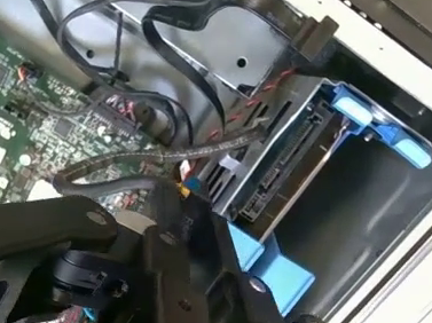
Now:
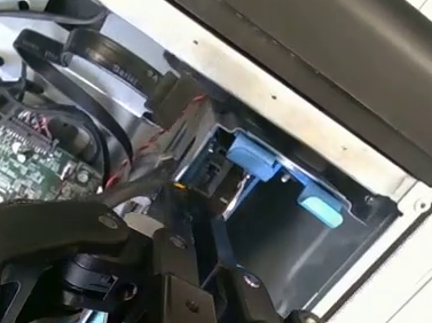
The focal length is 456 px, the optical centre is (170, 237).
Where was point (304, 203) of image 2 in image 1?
[396, 146]
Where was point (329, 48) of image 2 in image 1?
[430, 6]
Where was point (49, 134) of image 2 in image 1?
[134, 117]
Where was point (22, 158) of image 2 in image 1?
[108, 139]
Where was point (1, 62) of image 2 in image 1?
[91, 55]
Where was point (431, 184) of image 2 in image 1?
out of view
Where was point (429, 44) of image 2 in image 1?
out of view
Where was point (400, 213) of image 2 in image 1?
out of view
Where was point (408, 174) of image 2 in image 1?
out of view
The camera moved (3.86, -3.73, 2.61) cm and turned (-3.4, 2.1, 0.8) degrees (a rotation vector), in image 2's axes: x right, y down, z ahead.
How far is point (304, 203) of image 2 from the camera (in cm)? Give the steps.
Same point in image 1: (396, 146)
Lens distortion: small
Without the rotation = (396, 146) rotated by (3.4, -2.1, -0.8) degrees = (377, 116)
Shift in y = 116 − 203 = -87 px
Pixels from centre = 116 − 237 = -121 px
Depth = (focal length × move down − pixels from centre × move ahead) / shift = (456 × (-3.73) − (-121) × 2.61) / (-87) = (-1700.88 − (-315.81)) / (-87) = -1385.07 / (-87) = 15.9 cm
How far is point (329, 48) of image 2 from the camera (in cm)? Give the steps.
Same point in image 1: (430, 6)
Lens distortion: small
Without the rotation = (430, 6) rotated by (3.4, -2.1, -0.8) degrees = (413, -28)
Shift in x = 413 − 329 = 84 px
Pixels from centre = 413 − 170 = 243 px
Depth = (focal length × move right − pixels from centre × move ahead) / shift = (456 × 3.86 − 243 × 2.61) / 84 = (1760.16 − 634.23) / 84 = 1125.93 / 84 = 13.4 cm
